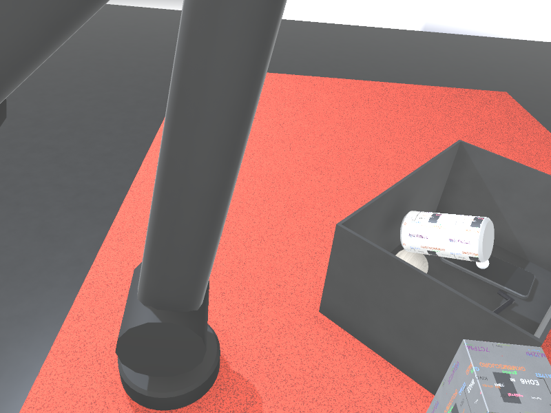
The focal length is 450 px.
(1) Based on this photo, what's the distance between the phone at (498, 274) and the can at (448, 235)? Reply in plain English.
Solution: Around 0.192 m.
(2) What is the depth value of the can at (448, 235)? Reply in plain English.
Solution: About 0.654 m.
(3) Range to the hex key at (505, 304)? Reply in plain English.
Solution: Roughly 0.719 m from the viewpoint.
